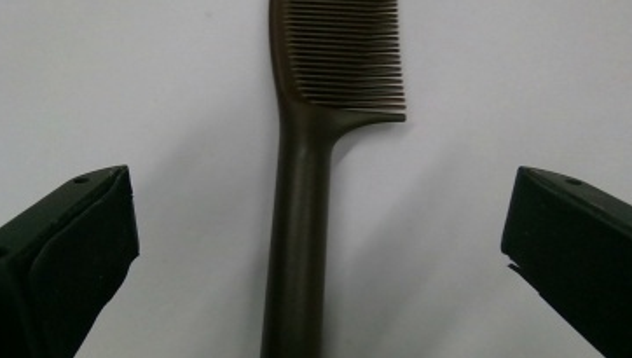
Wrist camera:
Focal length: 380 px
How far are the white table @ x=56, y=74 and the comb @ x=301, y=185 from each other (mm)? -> 122
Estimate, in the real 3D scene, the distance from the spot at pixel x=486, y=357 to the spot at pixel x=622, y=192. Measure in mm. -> 74
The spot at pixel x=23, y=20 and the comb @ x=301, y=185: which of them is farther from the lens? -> spot at pixel x=23, y=20
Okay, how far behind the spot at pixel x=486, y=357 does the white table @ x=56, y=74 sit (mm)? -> 32
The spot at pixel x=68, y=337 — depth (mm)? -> 66
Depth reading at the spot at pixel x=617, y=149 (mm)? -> 139
